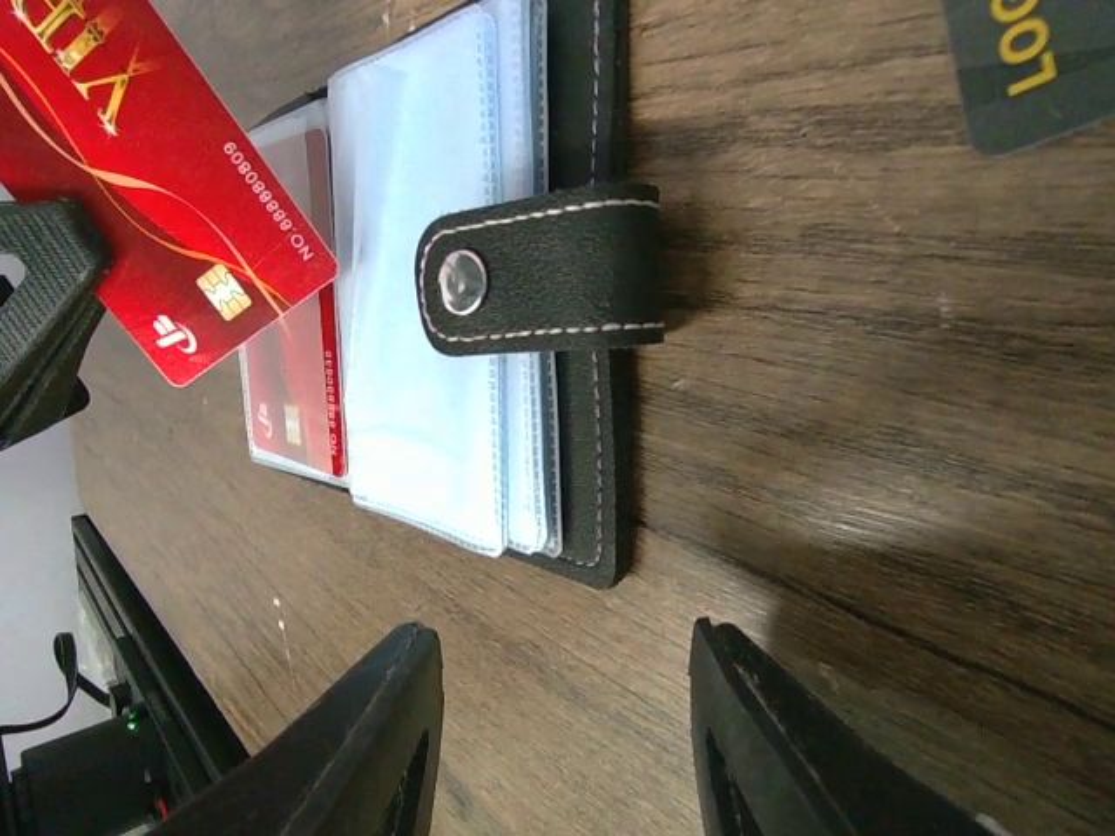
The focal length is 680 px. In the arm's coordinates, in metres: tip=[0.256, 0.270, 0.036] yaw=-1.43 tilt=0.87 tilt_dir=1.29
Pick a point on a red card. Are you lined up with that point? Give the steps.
Red card: at (114, 122)
Going straight down, the gripper lands at: (672, 616)
Gap right in the picture ≈ -0.101 m
Gap up in the picture ≈ 0.089 m
Picture right, in the arm's axes = (cos(yaw), sin(yaw)) = (cos(-1.43), sin(-1.43)) = (0.140, -0.990)
Picture up, in the arm's axes = (-sin(yaw), cos(yaw)) = (0.990, 0.140)
Move = gap right * picture right + gap up * picture up = -0.101 * (0.140, -0.990) + 0.089 * (0.990, 0.140) = (0.074, 0.112) m
Target = tip + move = (0.256, 0.270) + (0.074, 0.112) = (0.330, 0.382) m
Length of the move = sqrt(0.074^2 + 0.112^2) = 0.134 m
Lined up (within 0.02 m)? 0.134 >= 0.02, so no
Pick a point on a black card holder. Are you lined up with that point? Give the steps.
Black card holder: at (570, 288)
Going straight down, the gripper lands at: (672, 616)
Gap right in the picture ≈ -0.003 m
Gap up in the picture ≈ 0.052 m
Picture right, in the arm's axes = (cos(yaw), sin(yaw)) = (cos(-1.43), sin(-1.43)) = (0.140, -0.990)
Picture up, in the arm's axes = (-sin(yaw), cos(yaw)) = (0.990, 0.140)
Move = gap right * picture right + gap up * picture up = -0.003 * (0.140, -0.990) + 0.052 * (0.990, 0.140) = (0.051, 0.010) m
Target = tip + move = (0.256, 0.270) + (0.051, 0.010) = (0.307, 0.280) m
Length of the move = sqrt(0.051^2 + 0.010^2) = 0.052 m
Lined up (within 0.02 m)? 0.052 >= 0.02, so no
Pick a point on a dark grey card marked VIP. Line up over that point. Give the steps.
Dark grey card marked VIP: at (1035, 60)
Going straight down, the gripper lands at: (672, 616)
Gap right in the picture ≈ 0.045 m
Gap up in the picture ≈ 0.073 m
Picture right, in the arm's axes = (cos(yaw), sin(yaw)) = (cos(-1.43), sin(-1.43)) = (0.140, -0.990)
Picture up, in the arm's axes = (-sin(yaw), cos(yaw)) = (0.990, 0.140)
Move = gap right * picture right + gap up * picture up = 0.045 * (0.140, -0.990) + 0.073 * (0.990, 0.140) = (0.079, -0.034) m
Target = tip + move = (0.256, 0.270) + (0.079, -0.034) = (0.335, 0.236) m
Length of the move = sqrt(0.079^2 + (-0.034)^2) = 0.086 m
Lined up to begin with (within 0.02 m)? 0.086 >= 0.02, so no
